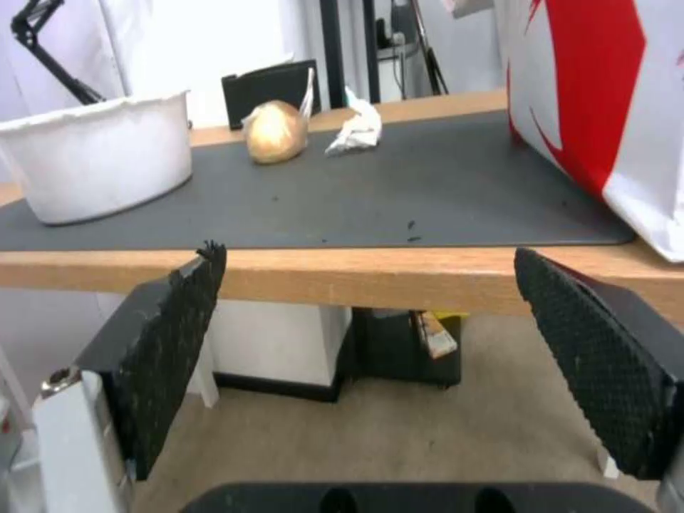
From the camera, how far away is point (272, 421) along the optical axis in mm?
1223

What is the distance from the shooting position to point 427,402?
119.7cm

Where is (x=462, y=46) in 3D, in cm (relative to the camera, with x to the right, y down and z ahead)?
(95.5, -124.8, 275.8)

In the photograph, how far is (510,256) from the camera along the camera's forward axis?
21.7 cm

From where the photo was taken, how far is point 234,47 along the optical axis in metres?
0.922

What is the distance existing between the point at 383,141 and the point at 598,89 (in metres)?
0.324

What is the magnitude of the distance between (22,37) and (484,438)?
1.506m

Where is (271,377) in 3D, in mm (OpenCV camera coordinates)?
(-276, 358, 1327)

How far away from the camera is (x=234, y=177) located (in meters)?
0.471

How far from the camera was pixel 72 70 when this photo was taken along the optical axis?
1036mm

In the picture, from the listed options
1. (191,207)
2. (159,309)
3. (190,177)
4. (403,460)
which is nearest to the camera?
(159,309)

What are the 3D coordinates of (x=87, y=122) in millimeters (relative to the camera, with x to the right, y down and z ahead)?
(-277, -107, 372)

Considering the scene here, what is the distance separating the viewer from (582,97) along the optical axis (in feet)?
0.674

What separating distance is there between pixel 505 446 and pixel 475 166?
926 millimetres

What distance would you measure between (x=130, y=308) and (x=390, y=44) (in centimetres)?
219.3

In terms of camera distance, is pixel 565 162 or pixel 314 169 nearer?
pixel 565 162

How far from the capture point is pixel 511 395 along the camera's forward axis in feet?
3.855

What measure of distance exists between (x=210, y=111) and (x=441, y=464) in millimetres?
1041

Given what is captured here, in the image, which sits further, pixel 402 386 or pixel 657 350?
pixel 402 386

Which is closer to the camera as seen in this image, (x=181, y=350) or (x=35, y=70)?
(x=181, y=350)

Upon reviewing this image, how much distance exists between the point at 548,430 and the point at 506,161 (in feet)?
3.215

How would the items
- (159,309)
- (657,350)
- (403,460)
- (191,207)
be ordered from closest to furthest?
1. (657,350)
2. (159,309)
3. (191,207)
4. (403,460)

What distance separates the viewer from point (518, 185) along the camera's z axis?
30.0cm
